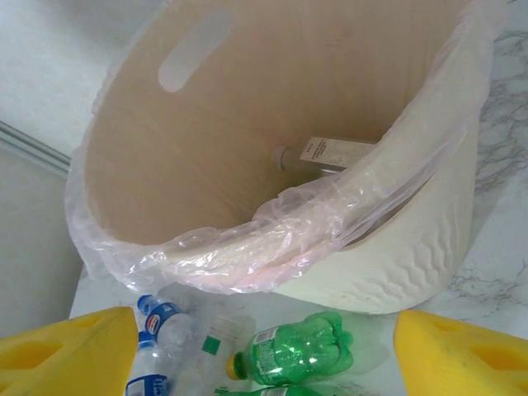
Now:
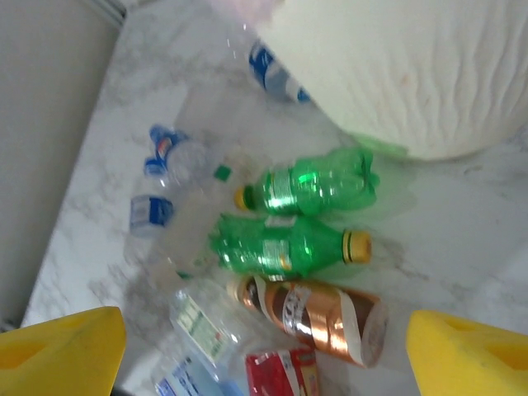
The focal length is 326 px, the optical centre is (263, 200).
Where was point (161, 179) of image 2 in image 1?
[153, 352]
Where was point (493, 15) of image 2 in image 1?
[389, 266]
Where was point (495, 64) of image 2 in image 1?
[407, 275]
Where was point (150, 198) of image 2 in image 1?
[144, 377]
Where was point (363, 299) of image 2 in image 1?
out of view
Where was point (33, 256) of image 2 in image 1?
out of view
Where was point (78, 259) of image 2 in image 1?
out of view
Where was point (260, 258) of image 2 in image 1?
out of view
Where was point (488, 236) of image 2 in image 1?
hidden
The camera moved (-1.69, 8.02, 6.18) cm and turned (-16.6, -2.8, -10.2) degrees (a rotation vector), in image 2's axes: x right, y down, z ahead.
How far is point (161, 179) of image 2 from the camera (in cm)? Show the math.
In image 1: (153, 352)
Lens distortion: small
Corrected for the turn = (153, 352) rotated by (16.6, 2.8, 10.2) degrees = (163, 229)
Disparity in y = 229 - 179 = 50 px
Pixels from centre = 229 - 200 = 29 px
Depth = (focal length × move down - pixels from centre × move ahead) / disparity = (326 × 8.02 - 29 × 6.18) / 50 = (2614.52 - 179.22) / 50 = 2435.3 / 50 = 48.7 cm
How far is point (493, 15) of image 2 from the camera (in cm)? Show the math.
In image 1: (389, 266)
Lens distortion: small
Corrected for the turn = (389, 266) rotated by (16.6, 2.8, 10.2) degrees = (399, 194)
Disparity in y = 194 - 15 = 179 px
Pixels from centre = 194 - 200 = -6 px
Depth = (focal length × move down - pixels from centre × move ahead) / disparity = (326 × 8.02 - (-6) × 6.18) / 179 = (2614.52 - (-37.08)) / 179 = 2651.6 / 179 = 14.8 cm
